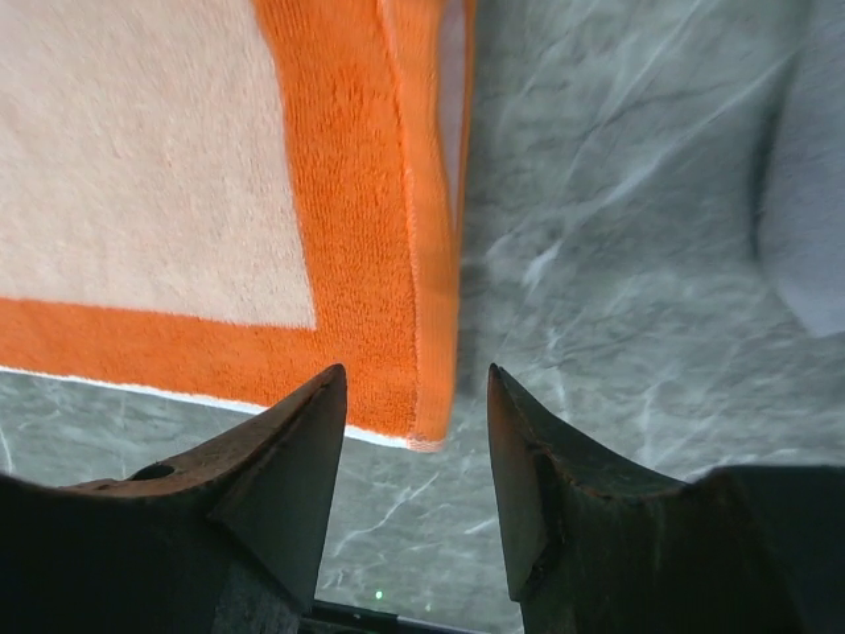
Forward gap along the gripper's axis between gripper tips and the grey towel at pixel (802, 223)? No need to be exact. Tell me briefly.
Approximately 3 centimeters.
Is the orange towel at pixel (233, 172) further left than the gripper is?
Yes
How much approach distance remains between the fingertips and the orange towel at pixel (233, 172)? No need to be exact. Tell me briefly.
It's 5 centimeters.
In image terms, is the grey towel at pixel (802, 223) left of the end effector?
No
